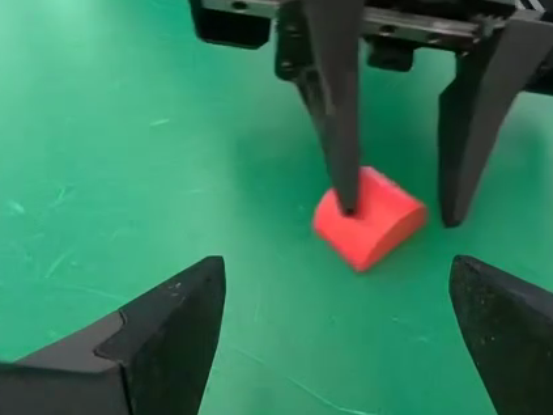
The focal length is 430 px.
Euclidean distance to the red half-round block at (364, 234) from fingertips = 53 millimeters
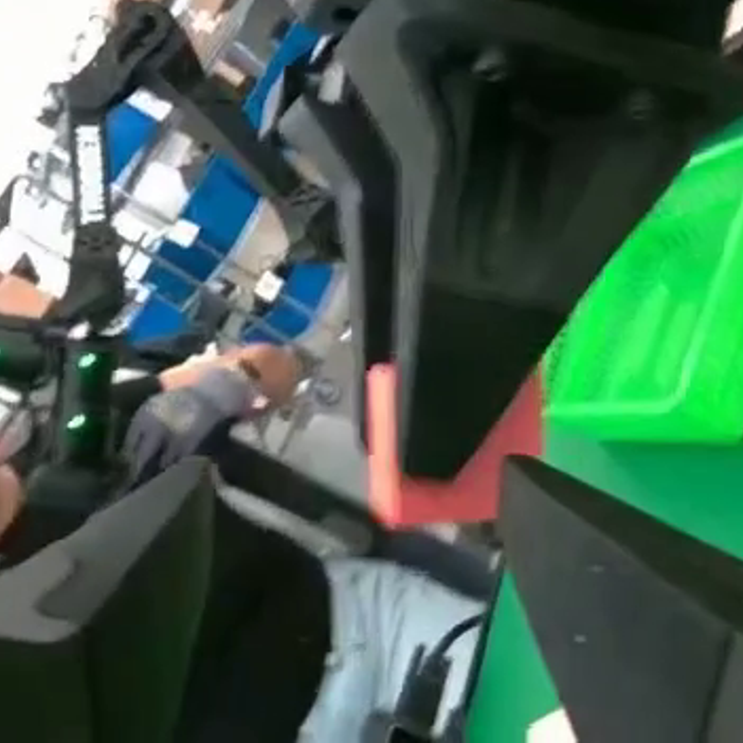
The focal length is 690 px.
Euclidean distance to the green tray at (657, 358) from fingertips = 336 millimeters
